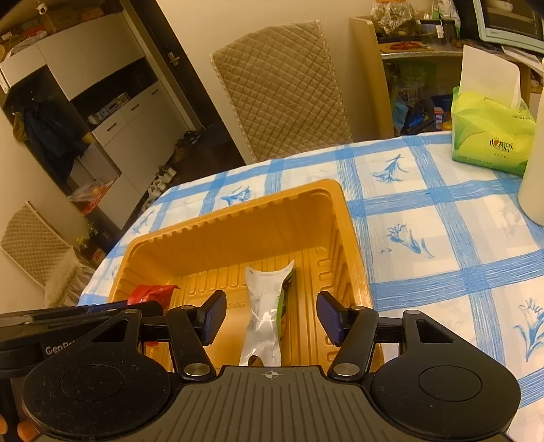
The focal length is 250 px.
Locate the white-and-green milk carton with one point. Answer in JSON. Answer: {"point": null}
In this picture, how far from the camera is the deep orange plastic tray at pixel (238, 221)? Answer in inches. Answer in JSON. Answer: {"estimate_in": 10.5}
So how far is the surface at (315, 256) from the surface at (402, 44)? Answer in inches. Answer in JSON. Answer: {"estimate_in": 29.5}
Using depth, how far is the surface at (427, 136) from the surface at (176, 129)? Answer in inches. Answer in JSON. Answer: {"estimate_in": 114.2}
